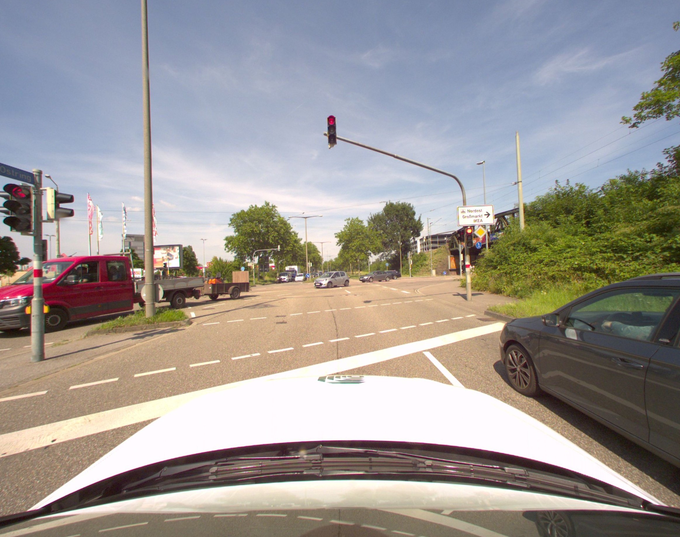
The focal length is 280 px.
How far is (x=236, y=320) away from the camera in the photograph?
9013 mm

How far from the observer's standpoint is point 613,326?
2.36 metres

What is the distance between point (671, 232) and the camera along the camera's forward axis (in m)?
8.60

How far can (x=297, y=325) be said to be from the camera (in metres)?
7.77

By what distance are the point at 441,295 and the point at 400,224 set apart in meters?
58.8

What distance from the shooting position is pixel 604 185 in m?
17.5

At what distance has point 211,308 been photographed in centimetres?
1242

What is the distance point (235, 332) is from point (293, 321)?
1.92 m

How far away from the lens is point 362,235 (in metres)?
57.2

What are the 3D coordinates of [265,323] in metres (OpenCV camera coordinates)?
(-2.20, 1.60, 8.31)

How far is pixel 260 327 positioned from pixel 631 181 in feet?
68.9

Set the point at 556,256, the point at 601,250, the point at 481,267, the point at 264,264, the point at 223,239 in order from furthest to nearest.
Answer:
the point at 264,264
the point at 223,239
the point at 481,267
the point at 556,256
the point at 601,250

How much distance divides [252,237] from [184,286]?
112ft

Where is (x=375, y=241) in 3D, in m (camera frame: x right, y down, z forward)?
(7.32, -5.57, 58.29)

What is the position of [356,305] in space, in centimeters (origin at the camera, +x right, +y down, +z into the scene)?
(69, 152, 1192)

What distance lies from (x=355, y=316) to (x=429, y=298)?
20.9 feet

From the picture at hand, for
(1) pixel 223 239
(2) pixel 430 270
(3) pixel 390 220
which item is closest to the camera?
(1) pixel 223 239

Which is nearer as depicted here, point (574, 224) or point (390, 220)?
point (574, 224)

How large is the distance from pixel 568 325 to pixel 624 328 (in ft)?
1.47

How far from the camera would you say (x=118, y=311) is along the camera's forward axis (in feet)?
32.5

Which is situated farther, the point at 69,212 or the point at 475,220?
the point at 475,220

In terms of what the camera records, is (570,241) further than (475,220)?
Yes

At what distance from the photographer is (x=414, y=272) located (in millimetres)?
57179
